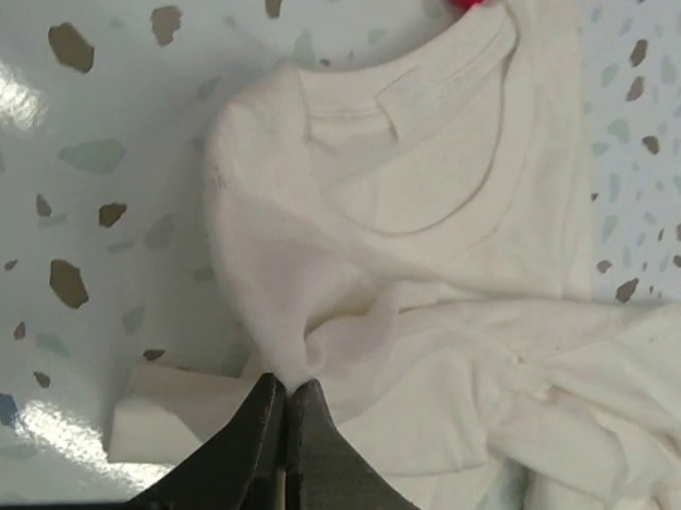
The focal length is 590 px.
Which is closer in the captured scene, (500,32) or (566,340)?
(500,32)

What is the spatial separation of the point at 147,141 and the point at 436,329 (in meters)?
0.161

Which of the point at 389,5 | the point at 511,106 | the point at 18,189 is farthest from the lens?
the point at 511,106

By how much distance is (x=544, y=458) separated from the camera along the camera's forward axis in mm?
329

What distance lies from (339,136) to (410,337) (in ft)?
0.333

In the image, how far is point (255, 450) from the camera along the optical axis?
0.299 feet

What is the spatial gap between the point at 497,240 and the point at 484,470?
14.1cm

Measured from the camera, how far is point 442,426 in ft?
0.971

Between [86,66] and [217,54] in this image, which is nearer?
[86,66]

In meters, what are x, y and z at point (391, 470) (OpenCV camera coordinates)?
(0.026, 0.110, 0.293)

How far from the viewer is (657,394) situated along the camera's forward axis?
1.343 feet

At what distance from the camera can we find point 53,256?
0.227m

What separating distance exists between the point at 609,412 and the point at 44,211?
0.348m

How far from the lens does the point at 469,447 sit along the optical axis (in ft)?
0.993

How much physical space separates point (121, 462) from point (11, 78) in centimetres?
16.2

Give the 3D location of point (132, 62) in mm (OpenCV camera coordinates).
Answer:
(-84, -78, 236)

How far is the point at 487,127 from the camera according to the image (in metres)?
0.322

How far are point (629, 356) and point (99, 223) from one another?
0.341 metres

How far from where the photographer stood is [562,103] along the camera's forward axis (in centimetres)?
34.0

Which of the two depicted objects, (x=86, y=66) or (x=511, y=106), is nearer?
(x=86, y=66)

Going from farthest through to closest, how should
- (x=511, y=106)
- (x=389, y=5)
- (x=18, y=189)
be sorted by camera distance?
(x=511, y=106) → (x=389, y=5) → (x=18, y=189)

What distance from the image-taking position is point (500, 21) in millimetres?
309

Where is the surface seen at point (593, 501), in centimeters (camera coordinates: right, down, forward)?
(15.9, 15.5, 35.9)
